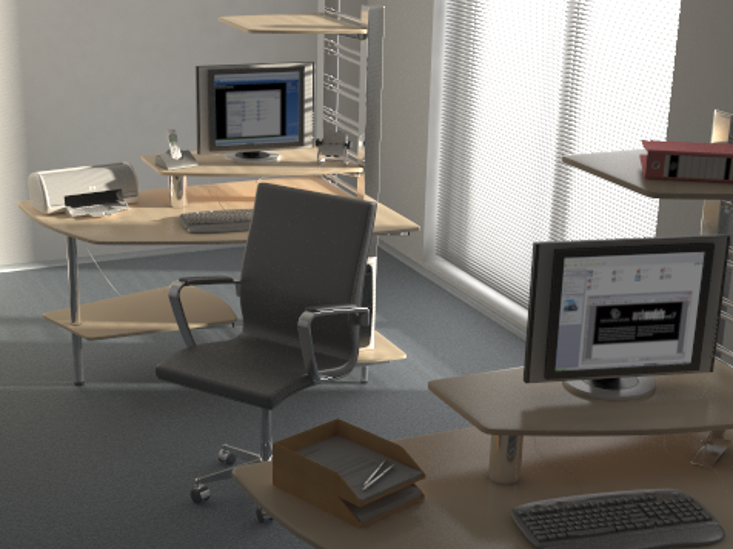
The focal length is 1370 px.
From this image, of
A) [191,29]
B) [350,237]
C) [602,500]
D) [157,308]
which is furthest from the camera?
[191,29]

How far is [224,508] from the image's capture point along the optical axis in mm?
4793

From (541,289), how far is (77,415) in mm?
2678

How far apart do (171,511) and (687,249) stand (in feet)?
7.09

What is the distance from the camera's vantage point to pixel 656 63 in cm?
549

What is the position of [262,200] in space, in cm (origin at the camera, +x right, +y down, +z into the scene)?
(-38, -27, 497)

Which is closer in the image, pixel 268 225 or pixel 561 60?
pixel 268 225

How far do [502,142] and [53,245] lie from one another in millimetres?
2507

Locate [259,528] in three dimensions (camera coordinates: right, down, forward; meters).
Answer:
(-0.37, 0.88, 4.66)

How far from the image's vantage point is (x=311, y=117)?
6.01 meters

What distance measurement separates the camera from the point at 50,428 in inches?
213

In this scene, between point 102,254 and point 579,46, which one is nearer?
point 579,46

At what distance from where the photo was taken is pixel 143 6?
23.7ft

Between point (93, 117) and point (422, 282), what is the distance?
1954 millimetres

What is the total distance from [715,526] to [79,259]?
4918 millimetres

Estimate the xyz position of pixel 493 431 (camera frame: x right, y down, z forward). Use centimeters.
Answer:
(31, 39, 336)

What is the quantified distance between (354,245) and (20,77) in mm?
3014

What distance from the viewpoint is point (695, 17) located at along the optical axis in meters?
5.15

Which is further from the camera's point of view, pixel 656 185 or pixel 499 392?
pixel 499 392

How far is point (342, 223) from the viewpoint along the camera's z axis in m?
4.80

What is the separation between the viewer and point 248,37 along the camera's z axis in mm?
7509

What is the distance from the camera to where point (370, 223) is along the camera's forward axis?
15.6ft

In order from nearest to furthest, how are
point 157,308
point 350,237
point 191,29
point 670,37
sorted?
point 350,237 → point 670,37 → point 157,308 → point 191,29
